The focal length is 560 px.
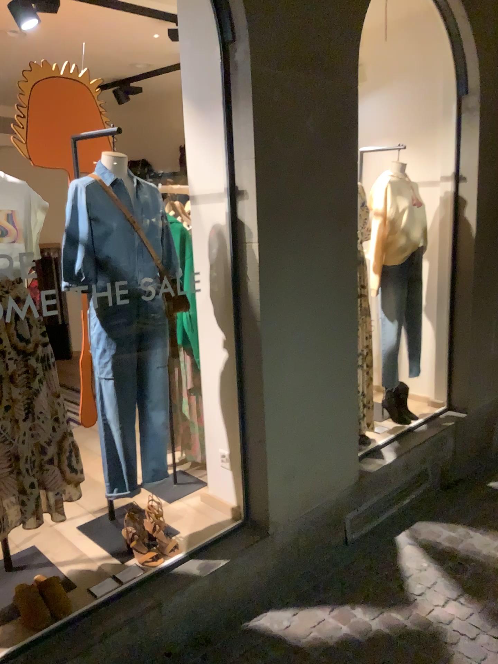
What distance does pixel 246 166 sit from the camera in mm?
2158

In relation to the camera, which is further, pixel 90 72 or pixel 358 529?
pixel 90 72

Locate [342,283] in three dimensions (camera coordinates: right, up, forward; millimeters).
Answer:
(450, 200, 2643)

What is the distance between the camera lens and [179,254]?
7.81ft

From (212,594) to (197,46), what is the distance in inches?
88.1

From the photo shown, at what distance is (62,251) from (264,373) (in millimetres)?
943

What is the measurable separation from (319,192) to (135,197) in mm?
815

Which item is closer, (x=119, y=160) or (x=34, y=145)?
(x=119, y=160)

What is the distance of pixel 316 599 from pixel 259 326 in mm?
1231

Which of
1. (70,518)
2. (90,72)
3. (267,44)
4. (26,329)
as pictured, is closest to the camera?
(26,329)

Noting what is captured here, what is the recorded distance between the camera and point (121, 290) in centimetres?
209

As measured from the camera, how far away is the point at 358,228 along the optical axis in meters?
3.31

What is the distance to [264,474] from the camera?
244cm

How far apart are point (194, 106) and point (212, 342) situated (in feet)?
3.32

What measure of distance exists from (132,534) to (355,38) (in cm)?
239

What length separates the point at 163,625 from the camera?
6.90 feet

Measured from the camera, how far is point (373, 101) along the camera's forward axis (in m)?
3.92

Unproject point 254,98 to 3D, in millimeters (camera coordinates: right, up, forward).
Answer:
(24, 858, 2107)

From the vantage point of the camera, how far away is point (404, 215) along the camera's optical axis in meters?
3.39

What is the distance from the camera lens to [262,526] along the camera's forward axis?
2.48 m

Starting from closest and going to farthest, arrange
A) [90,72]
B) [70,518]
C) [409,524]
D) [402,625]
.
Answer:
1. [402,625]
2. [70,518]
3. [409,524]
4. [90,72]

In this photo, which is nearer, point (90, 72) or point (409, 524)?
point (409, 524)

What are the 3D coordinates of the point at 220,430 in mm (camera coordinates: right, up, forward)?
(-128, -493, 2588)
